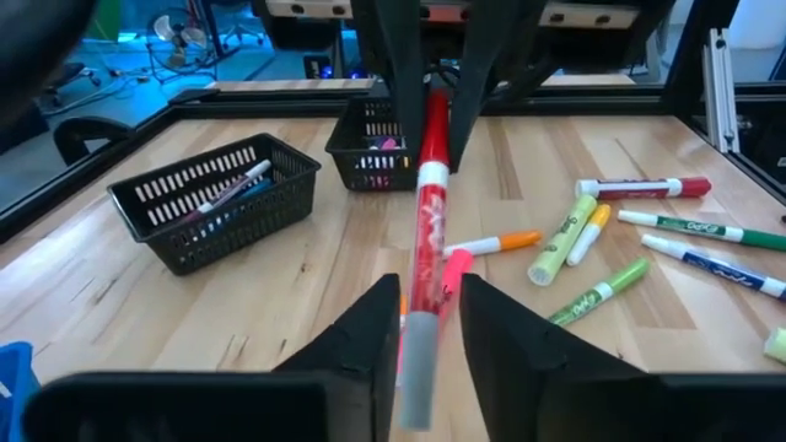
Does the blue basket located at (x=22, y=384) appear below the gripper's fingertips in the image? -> Yes.
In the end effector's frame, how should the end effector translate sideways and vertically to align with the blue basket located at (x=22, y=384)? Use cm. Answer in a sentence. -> The in-plane displacement from the gripper axis to the blue basket located at (x=22, y=384) amounts to 18.5cm to the left and 7.8cm down.
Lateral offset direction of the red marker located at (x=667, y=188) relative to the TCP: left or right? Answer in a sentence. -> Compared with the jaws, the red marker located at (x=667, y=188) is off to the right.
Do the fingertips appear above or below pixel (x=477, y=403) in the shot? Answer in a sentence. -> In the shot, the fingertips are above pixel (x=477, y=403).
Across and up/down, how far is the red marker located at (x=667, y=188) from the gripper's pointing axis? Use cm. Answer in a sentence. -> Aligning the claw with the red marker located at (x=667, y=188) in gripper coordinates takes 24.1cm to the right and 3.8cm down.
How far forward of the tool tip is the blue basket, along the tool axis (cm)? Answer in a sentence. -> The along-axis distance from the fingertips to the blue basket works out to 5.1cm.
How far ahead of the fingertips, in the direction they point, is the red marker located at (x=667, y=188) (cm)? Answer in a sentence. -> Projected onto the approach axis, the distance from the fingertips to the red marker located at (x=667, y=188) comes to 26.0cm.
